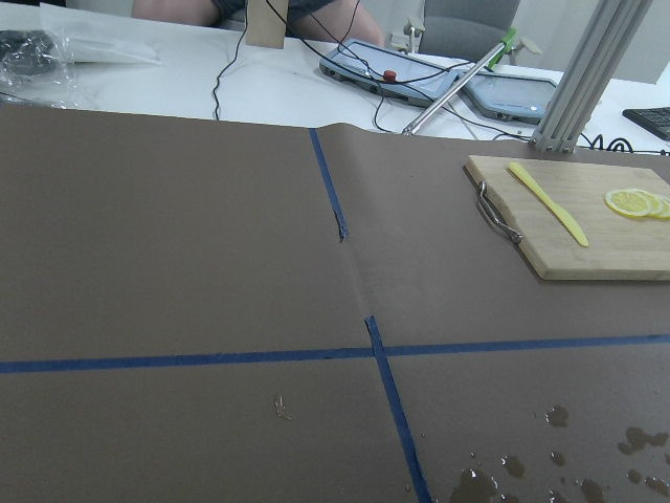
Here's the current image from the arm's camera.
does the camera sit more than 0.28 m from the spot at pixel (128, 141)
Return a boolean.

true

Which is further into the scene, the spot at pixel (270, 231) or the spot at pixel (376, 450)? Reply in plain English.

The spot at pixel (270, 231) is farther.

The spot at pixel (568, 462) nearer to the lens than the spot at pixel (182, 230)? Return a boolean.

true

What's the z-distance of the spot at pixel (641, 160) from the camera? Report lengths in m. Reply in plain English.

The spot at pixel (641, 160) sits about 0.837 m away.

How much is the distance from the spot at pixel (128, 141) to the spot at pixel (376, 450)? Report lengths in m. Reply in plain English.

Around 0.467 m.

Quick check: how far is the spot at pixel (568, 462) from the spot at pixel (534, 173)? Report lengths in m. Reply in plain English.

~0.429 m

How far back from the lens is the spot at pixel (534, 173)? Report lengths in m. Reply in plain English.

Roughly 0.689 m from the viewpoint.

